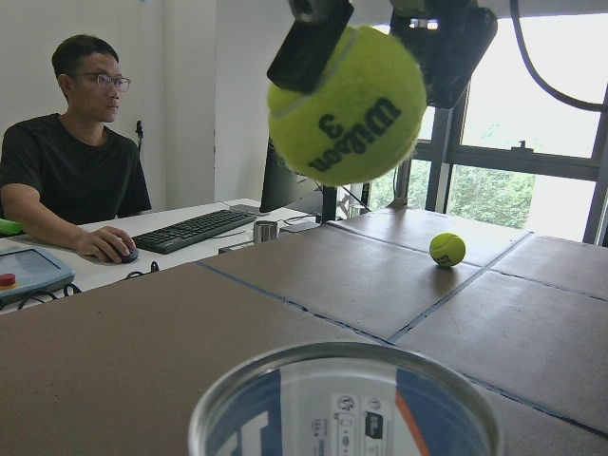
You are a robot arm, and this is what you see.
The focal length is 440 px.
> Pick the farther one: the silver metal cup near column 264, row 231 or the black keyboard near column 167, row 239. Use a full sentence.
Seen from the camera, of the silver metal cup near column 264, row 231 and the black keyboard near column 167, row 239 the further one is the black keyboard.
